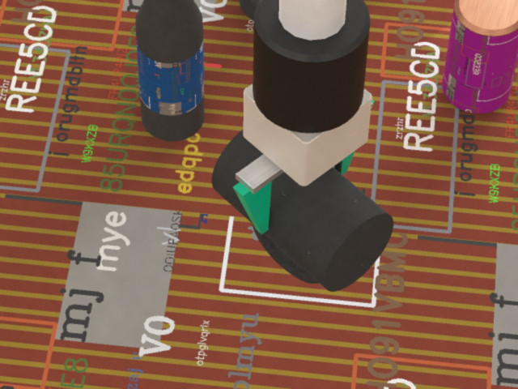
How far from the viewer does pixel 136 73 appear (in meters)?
1.74

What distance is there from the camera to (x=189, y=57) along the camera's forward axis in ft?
5.25

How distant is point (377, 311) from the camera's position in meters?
1.58

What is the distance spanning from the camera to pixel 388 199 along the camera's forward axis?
165.4cm

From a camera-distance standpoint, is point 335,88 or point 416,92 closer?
point 335,88

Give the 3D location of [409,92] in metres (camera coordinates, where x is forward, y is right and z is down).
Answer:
(1.727, 0.145, -0.098)

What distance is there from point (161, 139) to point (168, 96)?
6.9 cm

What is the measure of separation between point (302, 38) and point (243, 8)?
720 millimetres

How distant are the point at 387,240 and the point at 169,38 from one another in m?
0.43

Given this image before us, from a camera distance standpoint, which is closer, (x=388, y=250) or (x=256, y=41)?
(x=256, y=41)

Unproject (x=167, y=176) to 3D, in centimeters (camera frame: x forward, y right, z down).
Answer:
(166.6, -8.4, -1.7)

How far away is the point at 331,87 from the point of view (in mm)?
1074

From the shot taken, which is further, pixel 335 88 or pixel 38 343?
pixel 38 343

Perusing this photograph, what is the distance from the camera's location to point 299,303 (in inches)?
62.51

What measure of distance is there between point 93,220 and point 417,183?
301 millimetres

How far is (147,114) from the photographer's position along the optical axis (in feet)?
5.48

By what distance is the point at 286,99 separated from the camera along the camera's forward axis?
1.08 meters
